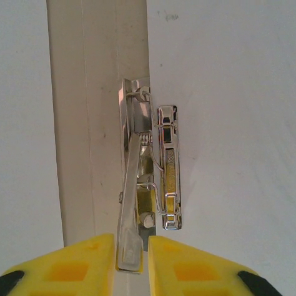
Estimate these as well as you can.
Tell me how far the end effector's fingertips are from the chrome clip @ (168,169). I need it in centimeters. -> 5.6 centimeters in a straight line.
